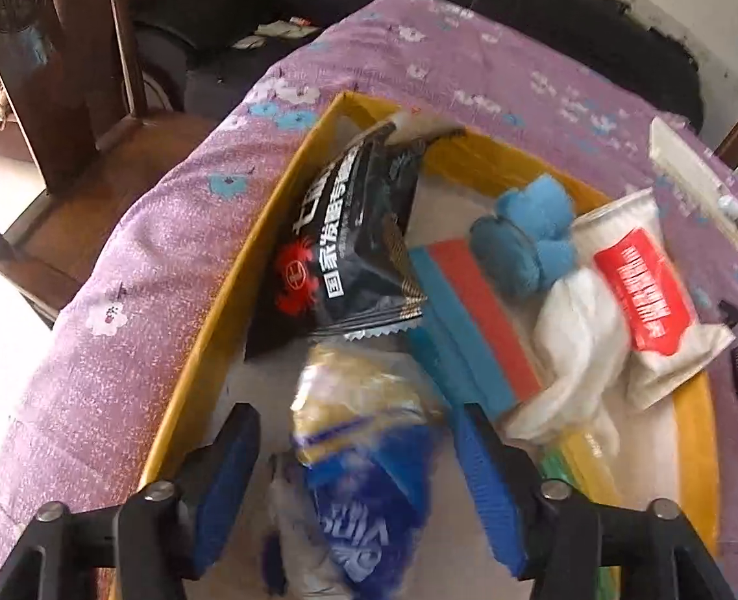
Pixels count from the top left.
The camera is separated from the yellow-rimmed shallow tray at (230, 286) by 11.5 centimetres.
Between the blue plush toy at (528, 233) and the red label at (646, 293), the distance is 8.1 centimetres.
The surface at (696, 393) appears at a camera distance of 15.8 centimetres.
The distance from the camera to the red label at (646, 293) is 18.0 centimetres.
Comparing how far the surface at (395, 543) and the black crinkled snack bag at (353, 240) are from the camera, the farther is the black crinkled snack bag at (353, 240).
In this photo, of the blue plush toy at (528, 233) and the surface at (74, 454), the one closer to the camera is the surface at (74, 454).
